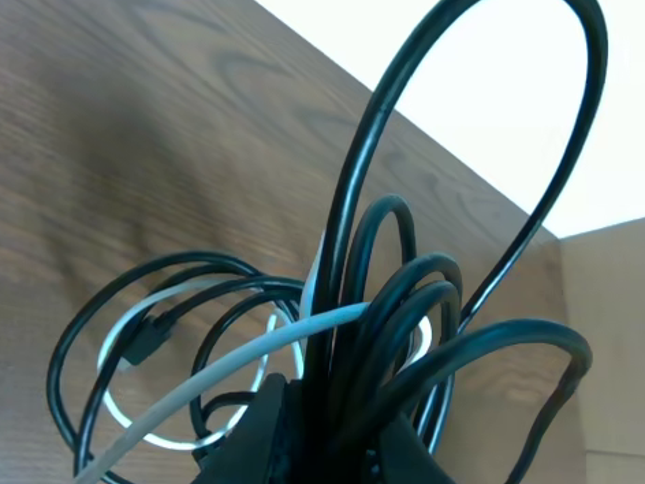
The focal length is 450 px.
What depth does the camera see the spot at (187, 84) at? Around 0.390 metres.
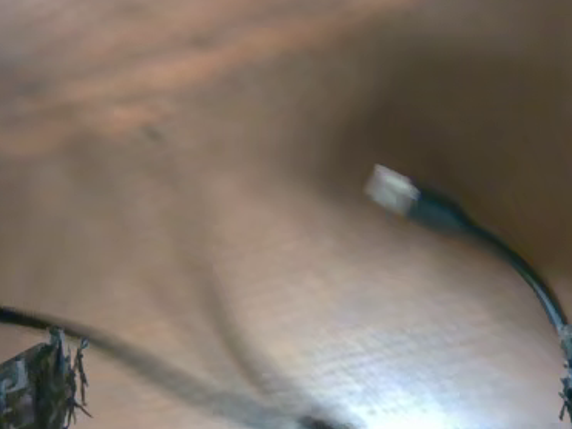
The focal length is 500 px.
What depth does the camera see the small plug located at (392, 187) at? Around 0.189 metres.
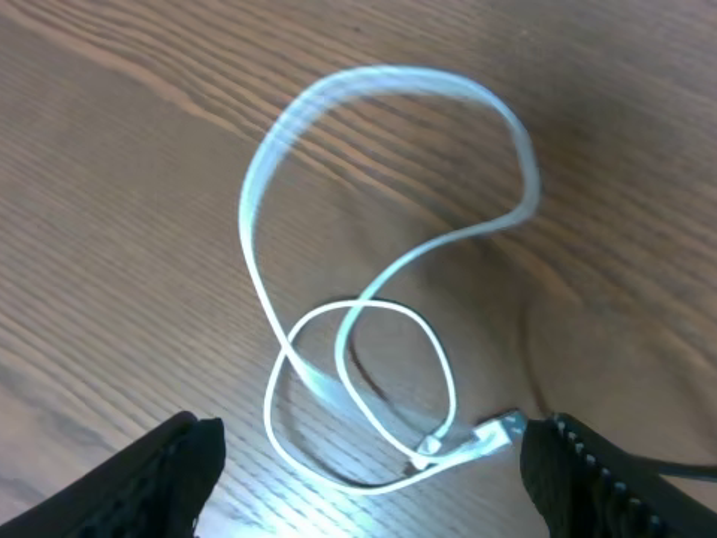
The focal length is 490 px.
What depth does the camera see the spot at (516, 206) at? Around 0.267 metres.
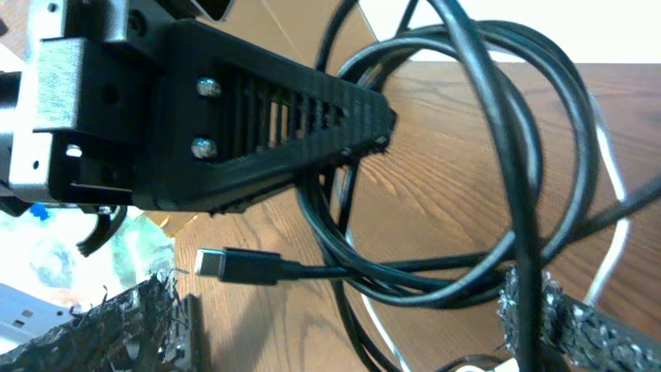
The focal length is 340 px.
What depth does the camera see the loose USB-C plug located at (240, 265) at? Around 0.102 metres.
